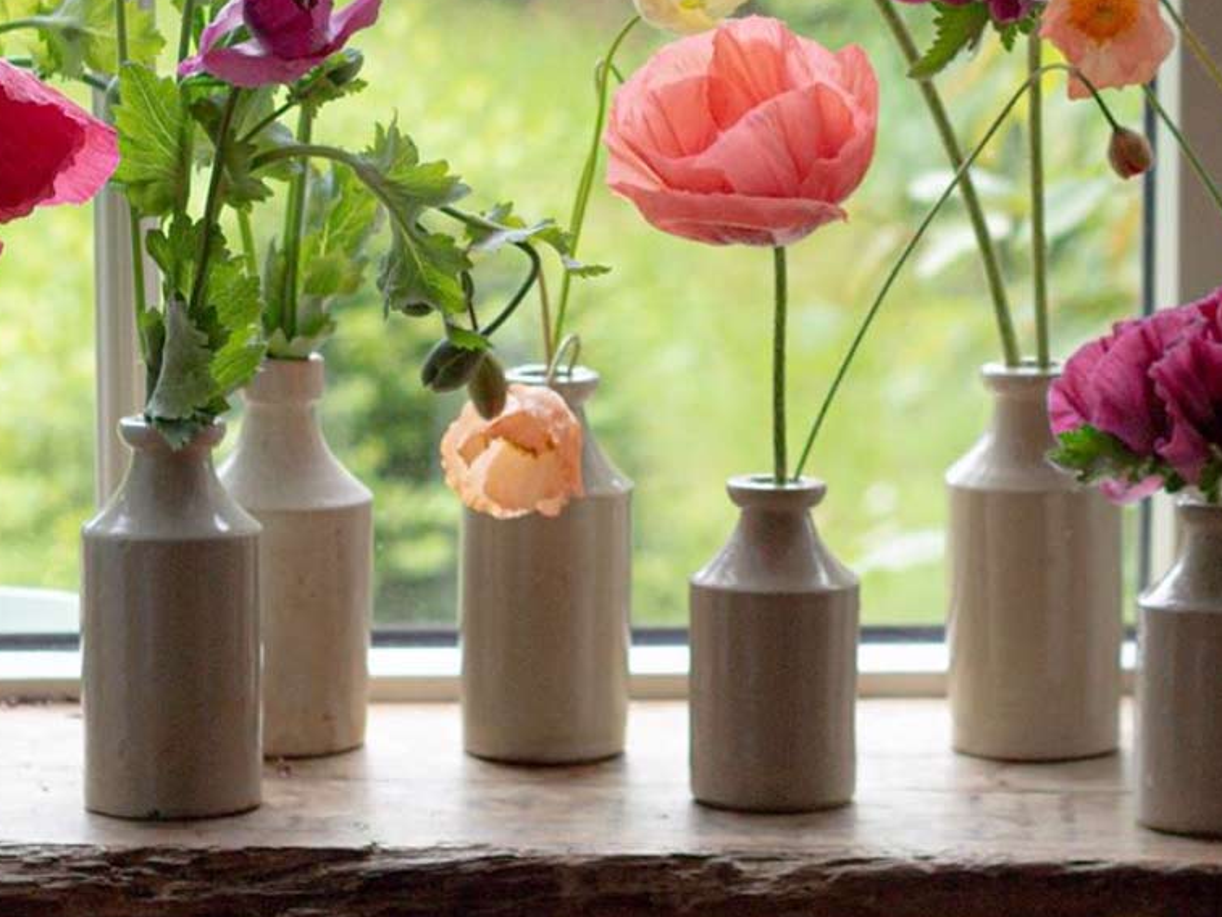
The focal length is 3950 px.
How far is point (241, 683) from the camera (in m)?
1.385
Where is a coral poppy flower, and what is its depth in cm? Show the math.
Location: (744, 134)
Edges: (609, 159), (877, 108)
Apparent size = sqrt((877 - 609)^2 + (159 - 108)^2) = 273 px
True size ≈ 9.5 cm
Depth = focal length * true size / apparent size = 3950 * 9.5 / 273 = 137.5 cm
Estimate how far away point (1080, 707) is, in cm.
147.3
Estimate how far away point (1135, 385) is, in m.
1.370
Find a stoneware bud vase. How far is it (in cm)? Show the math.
Location: (551, 617)
Edges: (531, 759), (577, 368)
Apparent size = sqrt((577 - 531)^2 + (759 - 368)^2) = 394 px
True size ≈ 14.6 cm
Depth = focal length * true size / apparent size = 3950 * 14.6 / 394 = 146.4 cm
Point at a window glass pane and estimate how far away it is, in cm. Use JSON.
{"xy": [659, 288], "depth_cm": 159.8}
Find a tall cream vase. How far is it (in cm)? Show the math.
Location: (305, 564)
Edges: (283, 362), (330, 754)
Apparent size = sqrt((330 - 283)^2 + (754 - 362)^2) = 395 px
True size ≈ 14.6 cm
Depth = focal length * true size / apparent size = 3950 * 14.6 / 395 = 146.0 cm
